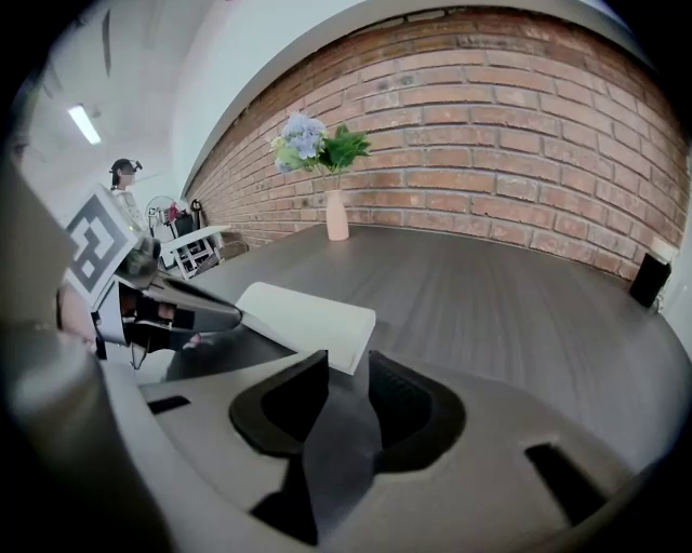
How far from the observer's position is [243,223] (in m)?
1.110

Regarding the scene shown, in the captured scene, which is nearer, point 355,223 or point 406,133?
point 406,133

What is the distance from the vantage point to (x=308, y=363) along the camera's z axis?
0.275 ft

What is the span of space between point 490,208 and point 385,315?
0.412 meters

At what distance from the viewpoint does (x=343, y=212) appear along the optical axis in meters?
0.409

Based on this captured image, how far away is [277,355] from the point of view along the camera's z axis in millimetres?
140

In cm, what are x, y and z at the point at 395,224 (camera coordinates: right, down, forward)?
(15.3, -14.9, 49.8)

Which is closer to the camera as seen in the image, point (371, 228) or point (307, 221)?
point (371, 228)

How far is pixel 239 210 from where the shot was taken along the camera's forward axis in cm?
107.7

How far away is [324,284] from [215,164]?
1.667 meters

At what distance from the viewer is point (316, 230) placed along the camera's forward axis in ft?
1.832

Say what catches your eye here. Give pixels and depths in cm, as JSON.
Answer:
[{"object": "case", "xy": [303, 319], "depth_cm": 14.9}]

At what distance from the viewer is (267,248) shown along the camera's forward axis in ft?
1.441

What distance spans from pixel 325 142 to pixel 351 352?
1.261ft

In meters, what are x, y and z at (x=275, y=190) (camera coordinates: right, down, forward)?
(-0.370, -0.414, 0.751)

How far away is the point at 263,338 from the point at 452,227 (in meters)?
0.497

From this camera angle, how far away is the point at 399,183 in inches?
17.06
